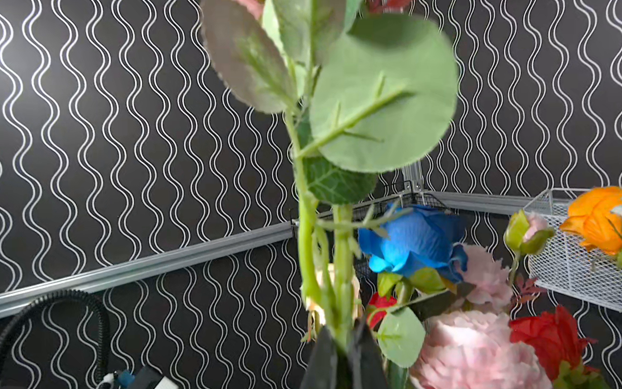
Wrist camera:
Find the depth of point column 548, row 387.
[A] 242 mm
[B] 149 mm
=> B
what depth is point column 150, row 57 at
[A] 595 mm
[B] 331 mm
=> A
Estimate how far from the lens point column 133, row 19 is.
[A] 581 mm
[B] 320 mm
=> A
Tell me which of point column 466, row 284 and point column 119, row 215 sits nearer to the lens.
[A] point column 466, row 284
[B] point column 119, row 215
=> A
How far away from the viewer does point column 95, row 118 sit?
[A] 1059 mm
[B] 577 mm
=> B
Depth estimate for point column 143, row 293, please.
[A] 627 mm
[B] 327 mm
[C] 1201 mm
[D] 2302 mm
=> A
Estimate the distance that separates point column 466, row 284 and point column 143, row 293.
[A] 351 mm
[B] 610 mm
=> B
